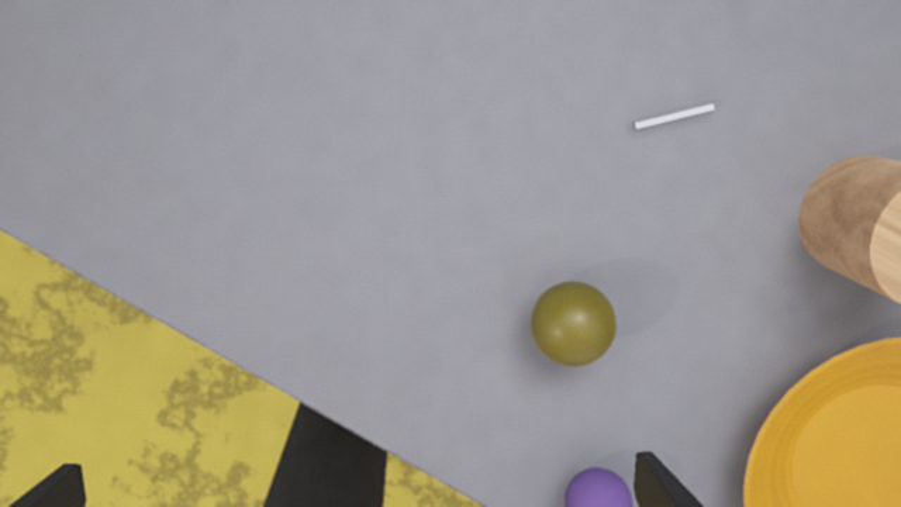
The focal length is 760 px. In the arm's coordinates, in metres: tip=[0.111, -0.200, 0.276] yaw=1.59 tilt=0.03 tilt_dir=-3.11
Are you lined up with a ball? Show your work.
Ball: at (573, 324)
Going straight down, the gripper lands at: (398, 213)
Error right in the image: about 0.077 m
Error up in the image: about -0.043 m
Image right, in the arm's axes = (cos(yaw), sin(yaw)) = (cos(1.59), sin(1.59)) = (-0.019, 1.000)
Image up, in the arm's axes = (-sin(yaw), cos(yaw)) = (-1.000, -0.019)
Move = error right * image right + error up * image up = 0.077 * (-0.019, 1.000) + (-0.043) * (-1.000, -0.019) = (0.042, 0.078) m
Target = tip + move = (0.111, -0.200) + (0.042, 0.078) = (0.153, -0.122) m
Length of the move = sqrt(0.042^2 + 0.078^2) = 0.089 m
Lined up (within 0.02 m)? 0.089 >= 0.02, so no
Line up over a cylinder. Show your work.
Cylinder: at (856, 221)
Going straight down, the gripper lands at: (398, 213)
Error right in the image: about 0.194 m
Error up in the image: about 0.004 m
Image right, in the arm's axes = (cos(yaw), sin(yaw)) = (cos(1.59), sin(1.59)) = (-0.019, 1.000)
Image up, in the arm's axes = (-sin(yaw), cos(yaw)) = (-1.000, -0.019)
Move = error right * image right + error up * image up = 0.194 * (-0.019, 1.000) + 0.004 * (-1.000, -0.019) = (-0.008, 0.194) m
Target = tip + move = (0.111, -0.200) + (-0.008, 0.194) = (0.103, -0.006) m
Length of the move = sqrt((-0.008)^2 + 0.194^2) = 0.194 m
Lined up before moving (within 0.02 m)? 0.194 >= 0.02, so no
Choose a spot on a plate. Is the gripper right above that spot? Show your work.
Plate: at (834, 435)
Going straight down, the gripper lands at: (398, 213)
Error right in the image: about 0.223 m
Error up in the image: about -0.118 m
Image right, in the arm's axes = (cos(yaw), sin(yaw)) = (cos(1.59), sin(1.59)) = (-0.019, 1.000)
Image up, in the arm's axes = (-sin(yaw), cos(yaw)) = (-1.000, -0.019)
Move = error right * image right + error up * image up = 0.223 * (-0.019, 1.000) + (-0.118) * (-1.000, -0.019) = (0.114, 0.225) m
Target = tip + move = (0.111, -0.200) + (0.114, 0.225) = (0.225, 0.025) m
Length of the move = sqrt(0.114^2 + 0.225^2) = 0.252 m
Lined up (within 0.02 m)? 0.252 >= 0.02, so no
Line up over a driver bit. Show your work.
Driver bit: at (673, 116)
Going straight down, the gripper lands at: (398, 213)
Error right in the image: about 0.127 m
Error up in the image: about 0.046 m
Image right, in the arm's axes = (cos(yaw), sin(yaw)) = (cos(1.59), sin(1.59)) = (-0.019, 1.000)
Image up, in the arm's axes = (-sin(yaw), cos(yaw)) = (-1.000, -0.019)
Move = error right * image right + error up * image up = 0.127 * (-0.019, 1.000) + 0.046 * (-1.000, -0.019) = (-0.048, 0.126) m
Target = tip + move = (0.111, -0.200) + (-0.048, 0.126) = (0.063, -0.074) m
Length of the move = sqrt((-0.048)^2 + 0.126^2) = 0.135 m
Lined up before moving (within 0.02 m)? 0.135 >= 0.02, so no
